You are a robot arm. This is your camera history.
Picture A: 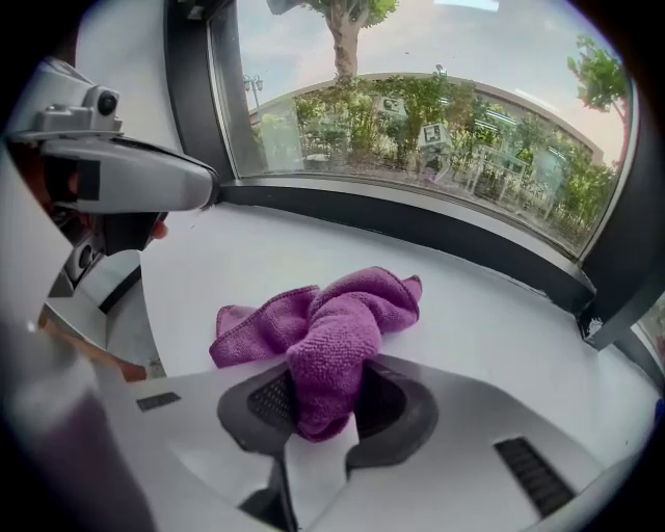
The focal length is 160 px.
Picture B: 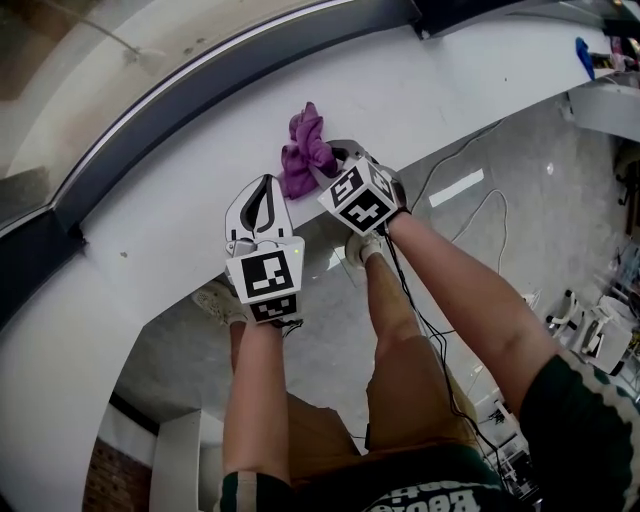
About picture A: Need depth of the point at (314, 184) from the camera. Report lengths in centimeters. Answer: That's 25.2 cm.
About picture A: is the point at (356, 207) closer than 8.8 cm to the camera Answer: Nope.
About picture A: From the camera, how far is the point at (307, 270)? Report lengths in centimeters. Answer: It's roughly 18.5 cm from the lens.
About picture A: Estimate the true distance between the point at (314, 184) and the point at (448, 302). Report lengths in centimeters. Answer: 26.2 cm or so.
